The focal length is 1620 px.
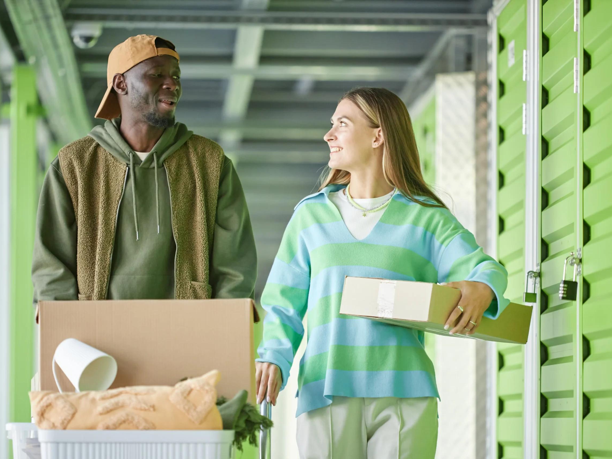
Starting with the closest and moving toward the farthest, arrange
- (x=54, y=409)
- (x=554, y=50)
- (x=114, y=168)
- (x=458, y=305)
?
(x=54, y=409) < (x=458, y=305) < (x=114, y=168) < (x=554, y=50)

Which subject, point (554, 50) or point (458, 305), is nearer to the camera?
point (458, 305)

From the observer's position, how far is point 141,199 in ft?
14.6

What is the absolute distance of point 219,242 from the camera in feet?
14.9

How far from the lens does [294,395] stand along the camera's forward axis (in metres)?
15.4

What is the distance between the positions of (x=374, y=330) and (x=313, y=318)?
20cm

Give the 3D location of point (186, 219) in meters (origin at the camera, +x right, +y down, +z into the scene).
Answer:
(-0.33, -0.03, 4.48)

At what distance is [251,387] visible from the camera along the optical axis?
148 inches

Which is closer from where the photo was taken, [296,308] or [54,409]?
[54,409]

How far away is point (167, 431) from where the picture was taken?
10.2ft

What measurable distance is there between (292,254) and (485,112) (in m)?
4.87

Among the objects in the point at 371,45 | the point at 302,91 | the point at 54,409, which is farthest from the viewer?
the point at 302,91

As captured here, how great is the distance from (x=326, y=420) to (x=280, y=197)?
14593mm

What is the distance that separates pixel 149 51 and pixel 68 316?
1.00 meters

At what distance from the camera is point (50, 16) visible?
8927mm

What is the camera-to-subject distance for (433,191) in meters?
4.63

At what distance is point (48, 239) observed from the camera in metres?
4.40

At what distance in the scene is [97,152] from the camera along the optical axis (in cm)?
453

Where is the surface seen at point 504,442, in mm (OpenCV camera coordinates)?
(851, 914, 6957)

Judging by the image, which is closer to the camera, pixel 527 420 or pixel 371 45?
pixel 527 420

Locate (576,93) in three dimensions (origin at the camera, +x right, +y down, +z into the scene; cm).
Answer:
(88, -44, 524)

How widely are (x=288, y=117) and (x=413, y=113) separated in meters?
2.45

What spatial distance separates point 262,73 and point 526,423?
5993 millimetres
